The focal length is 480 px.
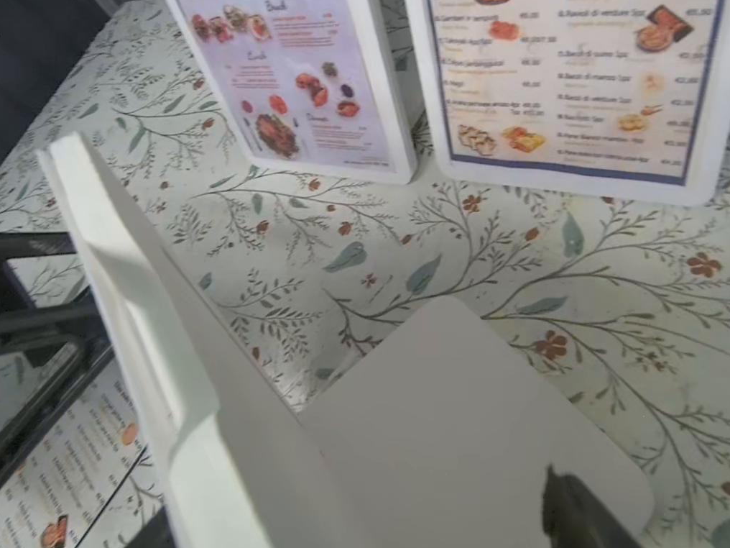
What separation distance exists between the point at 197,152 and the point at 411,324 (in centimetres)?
30.3

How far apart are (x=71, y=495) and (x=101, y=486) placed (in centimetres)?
2.5

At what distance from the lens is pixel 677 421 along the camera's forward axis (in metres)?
0.233

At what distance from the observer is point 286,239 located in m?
0.385

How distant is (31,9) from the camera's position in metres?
0.674

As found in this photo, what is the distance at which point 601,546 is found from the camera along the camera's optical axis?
7.5 cm

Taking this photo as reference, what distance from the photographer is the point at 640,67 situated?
0.758 ft

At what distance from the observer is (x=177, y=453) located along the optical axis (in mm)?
83

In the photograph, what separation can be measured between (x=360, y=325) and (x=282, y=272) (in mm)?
83

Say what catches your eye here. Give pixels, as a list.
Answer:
- rack (288, 475)

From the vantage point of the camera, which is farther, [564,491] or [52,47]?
[52,47]

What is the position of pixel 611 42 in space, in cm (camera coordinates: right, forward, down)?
(12.5, 22.9, -11.0)

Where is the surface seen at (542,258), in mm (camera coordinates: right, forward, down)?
(110, 294, -10)

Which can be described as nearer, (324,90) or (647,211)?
(647,211)

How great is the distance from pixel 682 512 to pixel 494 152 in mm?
204

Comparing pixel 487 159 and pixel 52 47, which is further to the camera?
pixel 52 47

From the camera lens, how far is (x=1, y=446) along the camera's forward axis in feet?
0.532

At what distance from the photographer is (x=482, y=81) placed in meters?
0.277
